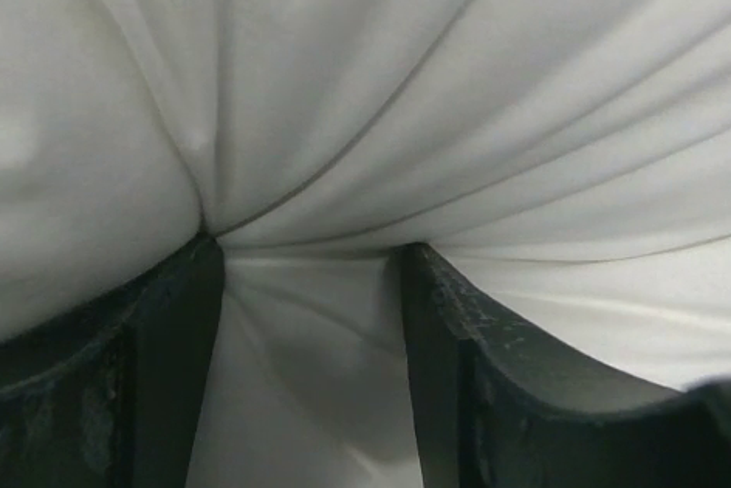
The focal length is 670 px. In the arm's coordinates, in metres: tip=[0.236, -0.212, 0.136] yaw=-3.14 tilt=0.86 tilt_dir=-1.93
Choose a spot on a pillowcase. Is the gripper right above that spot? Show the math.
Pillowcase: at (635, 75)
Spot straight below the gripper: (302, 249)
Gap right in the image ≈ 0.041 m
Gap up in the image ≈ 0.038 m
Image right, in the arm's axes = (cos(yaw), sin(yaw)) = (cos(-3.14), sin(-3.14)) = (-1.000, -0.002)
Image up, in the arm's axes = (-sin(yaw), cos(yaw)) = (0.002, -1.000)
Move = gap right · image right + gap up · image up = 0.041 · (-1.000, -0.002) + 0.038 · (0.002, -1.000) = (-0.041, -0.038) m
Target = tip + move = (0.236, -0.212) + (-0.041, -0.038) = (0.195, -0.250) m
Distance to move = √((-0.041)² + (-0.038)²) = 0.056 m
Lined up (within 0.02 m)? 0.056 ≥ 0.02, so no
